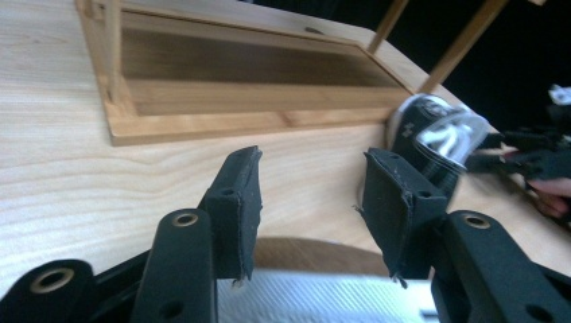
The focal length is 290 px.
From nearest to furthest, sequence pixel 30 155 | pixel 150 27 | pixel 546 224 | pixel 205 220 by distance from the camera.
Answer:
1. pixel 205 220
2. pixel 30 155
3. pixel 150 27
4. pixel 546 224

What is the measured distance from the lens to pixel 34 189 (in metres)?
0.163

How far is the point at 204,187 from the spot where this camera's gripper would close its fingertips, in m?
0.117

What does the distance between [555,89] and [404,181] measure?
1.270 feet

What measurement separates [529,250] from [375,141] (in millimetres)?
195

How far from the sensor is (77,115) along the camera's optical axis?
212 mm

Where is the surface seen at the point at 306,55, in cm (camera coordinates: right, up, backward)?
(3.4, 16.0, -44.1)

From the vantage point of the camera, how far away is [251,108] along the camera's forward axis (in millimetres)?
291

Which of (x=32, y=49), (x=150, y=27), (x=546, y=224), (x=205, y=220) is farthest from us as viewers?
(x=546, y=224)

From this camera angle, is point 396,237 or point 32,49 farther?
point 32,49

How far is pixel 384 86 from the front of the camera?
1.541 ft

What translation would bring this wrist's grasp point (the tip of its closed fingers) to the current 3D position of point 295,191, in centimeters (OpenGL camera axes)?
(-0.1, -1.8, -12.6)

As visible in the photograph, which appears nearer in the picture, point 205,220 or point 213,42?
point 205,220

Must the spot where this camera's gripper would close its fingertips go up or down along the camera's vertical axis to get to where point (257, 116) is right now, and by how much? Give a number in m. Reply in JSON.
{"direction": "up", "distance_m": 0.049}

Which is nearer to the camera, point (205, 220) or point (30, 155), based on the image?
point (205, 220)

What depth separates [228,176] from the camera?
0.275ft

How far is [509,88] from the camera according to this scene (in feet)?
3.295

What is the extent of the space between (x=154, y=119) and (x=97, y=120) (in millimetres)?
39

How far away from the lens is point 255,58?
37.1cm

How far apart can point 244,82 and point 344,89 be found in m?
0.153

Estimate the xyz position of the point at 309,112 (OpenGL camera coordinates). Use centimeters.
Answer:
(2.7, 5.3, -31.6)

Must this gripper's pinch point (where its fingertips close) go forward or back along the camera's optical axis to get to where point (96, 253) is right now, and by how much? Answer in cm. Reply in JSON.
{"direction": "forward", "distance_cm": 3.9}

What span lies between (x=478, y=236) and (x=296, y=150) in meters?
0.219

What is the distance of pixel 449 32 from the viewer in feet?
3.774

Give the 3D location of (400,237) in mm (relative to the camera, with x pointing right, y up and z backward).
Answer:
(31, -20, -78)

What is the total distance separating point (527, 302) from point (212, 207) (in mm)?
64

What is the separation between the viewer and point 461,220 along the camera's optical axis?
0.067 metres
